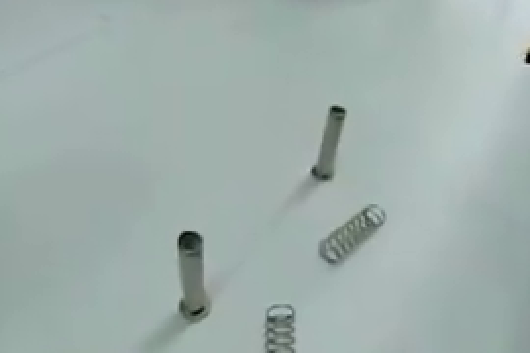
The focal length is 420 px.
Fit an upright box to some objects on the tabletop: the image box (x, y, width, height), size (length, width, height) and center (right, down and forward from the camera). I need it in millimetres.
- metal cylinder: [177, 231, 33, 89]; [13, 9, 57]; [-35, 51, 194] mm

